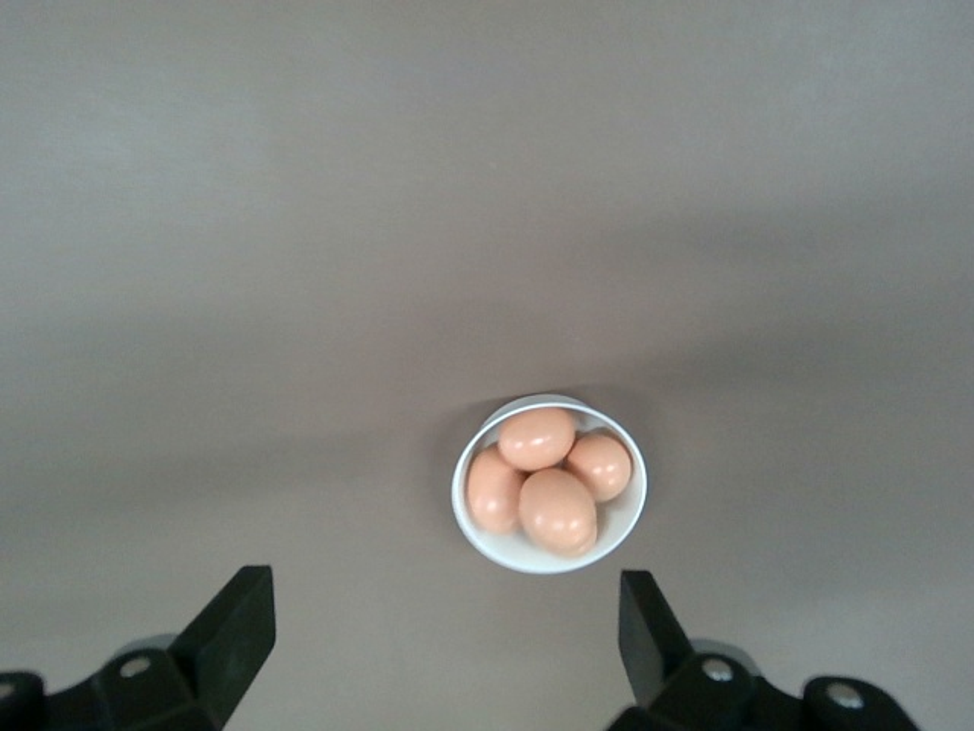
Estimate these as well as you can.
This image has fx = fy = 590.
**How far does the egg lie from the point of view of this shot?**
About 32.8 centimeters

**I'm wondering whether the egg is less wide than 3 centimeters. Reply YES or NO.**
NO

